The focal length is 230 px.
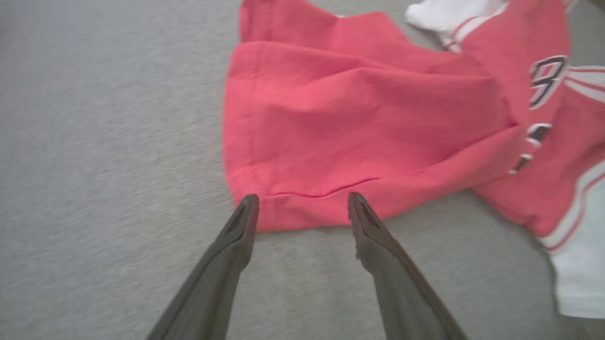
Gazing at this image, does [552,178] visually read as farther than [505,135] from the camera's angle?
Yes

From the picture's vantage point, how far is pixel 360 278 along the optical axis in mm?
132

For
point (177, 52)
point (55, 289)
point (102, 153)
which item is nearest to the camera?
point (55, 289)

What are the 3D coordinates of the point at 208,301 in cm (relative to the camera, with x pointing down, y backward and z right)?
(3.2, -6.1, -2.5)

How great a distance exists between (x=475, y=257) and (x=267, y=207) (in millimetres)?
138

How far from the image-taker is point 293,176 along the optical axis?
0.457ft

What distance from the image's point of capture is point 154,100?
15.8cm

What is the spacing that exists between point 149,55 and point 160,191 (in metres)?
0.12

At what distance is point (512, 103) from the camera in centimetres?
14.6

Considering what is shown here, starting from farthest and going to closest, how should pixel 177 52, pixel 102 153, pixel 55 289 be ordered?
pixel 177 52 > pixel 102 153 > pixel 55 289

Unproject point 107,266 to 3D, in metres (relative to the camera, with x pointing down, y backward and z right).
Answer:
(0.045, -0.117, -0.102)

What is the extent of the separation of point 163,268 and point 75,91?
0.14m

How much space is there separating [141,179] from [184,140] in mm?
34

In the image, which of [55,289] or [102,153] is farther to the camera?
[102,153]

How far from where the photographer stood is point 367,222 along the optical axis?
0.09 m

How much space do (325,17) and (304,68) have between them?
5.0 centimetres

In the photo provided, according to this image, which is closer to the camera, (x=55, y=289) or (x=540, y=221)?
(x=55, y=289)

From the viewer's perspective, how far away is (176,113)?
0.15m

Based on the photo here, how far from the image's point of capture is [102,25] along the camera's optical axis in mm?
190

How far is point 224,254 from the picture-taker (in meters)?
0.07

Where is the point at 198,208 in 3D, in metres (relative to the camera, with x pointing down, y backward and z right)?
(0.016, -0.133, -0.060)

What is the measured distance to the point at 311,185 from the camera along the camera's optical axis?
14.1 centimetres

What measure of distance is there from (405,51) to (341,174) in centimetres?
9.1
